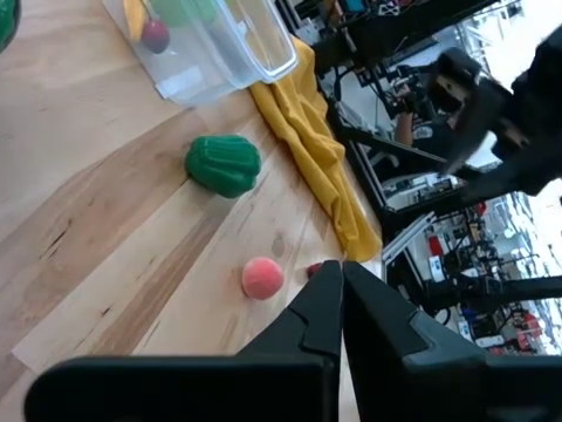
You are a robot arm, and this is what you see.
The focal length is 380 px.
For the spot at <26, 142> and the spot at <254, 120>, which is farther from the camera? the spot at <254, 120>
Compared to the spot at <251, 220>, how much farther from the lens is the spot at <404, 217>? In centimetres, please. ~44.4 centimetres
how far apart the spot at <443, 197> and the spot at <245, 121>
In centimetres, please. ~50.3 centimetres
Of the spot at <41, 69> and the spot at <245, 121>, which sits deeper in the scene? the spot at <245, 121>
